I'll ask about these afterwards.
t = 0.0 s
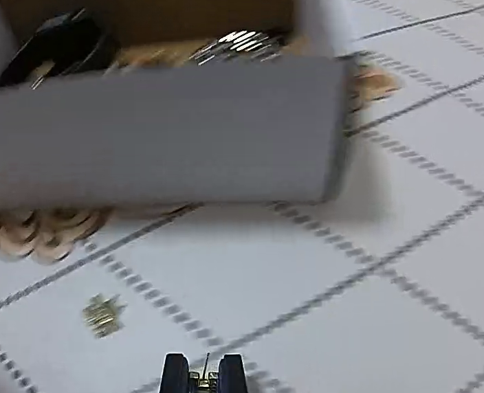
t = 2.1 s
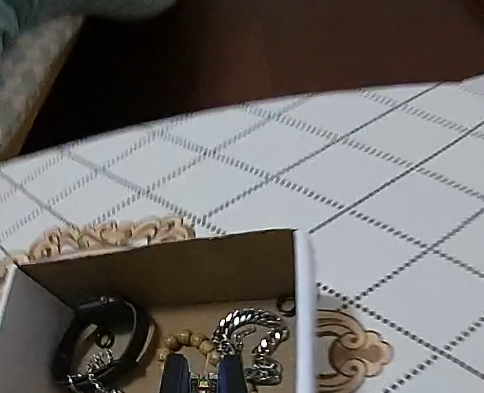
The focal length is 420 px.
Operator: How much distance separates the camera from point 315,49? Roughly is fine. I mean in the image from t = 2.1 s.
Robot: 46 inches from the camera.
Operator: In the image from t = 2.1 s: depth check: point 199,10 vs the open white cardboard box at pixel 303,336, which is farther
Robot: Point 199,10 lies farther out.
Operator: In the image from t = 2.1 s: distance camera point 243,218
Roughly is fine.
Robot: Roughly 12 inches.
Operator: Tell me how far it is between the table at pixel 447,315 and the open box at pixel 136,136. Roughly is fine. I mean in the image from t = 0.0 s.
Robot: Just about 5 inches.
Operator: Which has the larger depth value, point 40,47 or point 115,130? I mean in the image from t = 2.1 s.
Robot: Point 115,130, I'd say.
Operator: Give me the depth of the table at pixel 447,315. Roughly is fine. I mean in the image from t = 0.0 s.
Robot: 5 inches.
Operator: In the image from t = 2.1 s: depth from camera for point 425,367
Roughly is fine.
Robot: The camera is 8 inches from point 425,367.
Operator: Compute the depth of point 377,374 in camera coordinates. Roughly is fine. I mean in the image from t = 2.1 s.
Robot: Looks like 8 inches.
